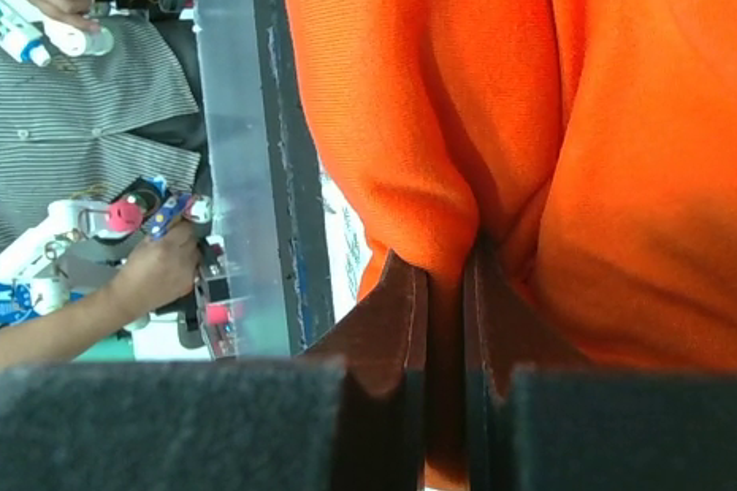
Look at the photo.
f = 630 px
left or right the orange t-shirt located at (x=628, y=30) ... Right
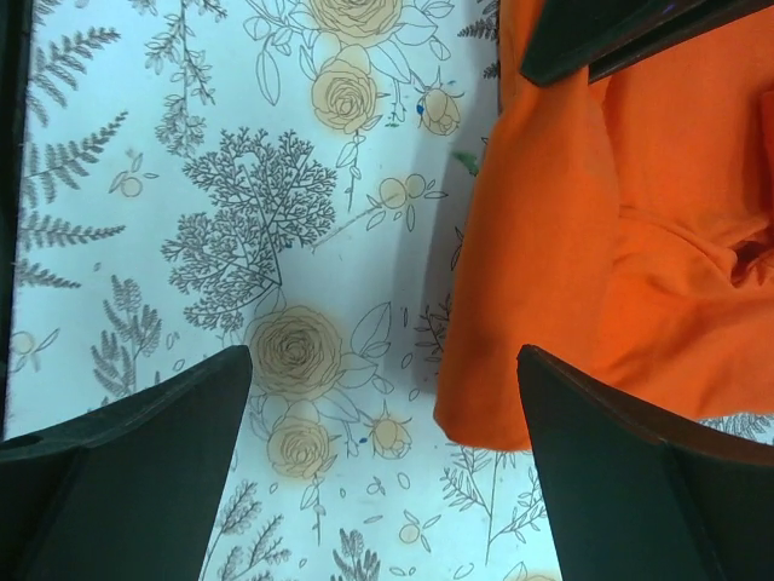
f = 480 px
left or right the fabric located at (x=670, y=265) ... Right
